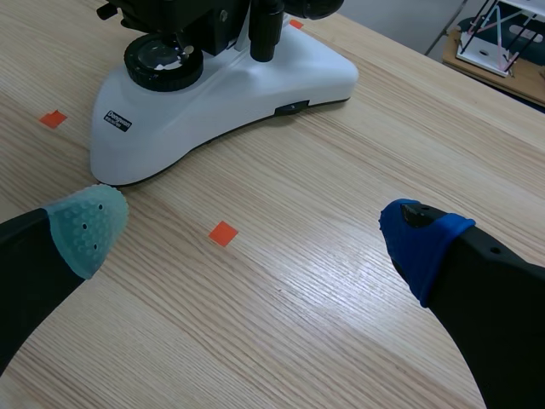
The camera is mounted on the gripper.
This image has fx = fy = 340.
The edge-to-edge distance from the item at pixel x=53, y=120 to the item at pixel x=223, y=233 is 7.7 in.
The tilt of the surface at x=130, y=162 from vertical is 22°.
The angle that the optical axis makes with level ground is 60°.
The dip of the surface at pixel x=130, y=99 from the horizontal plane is 27°.
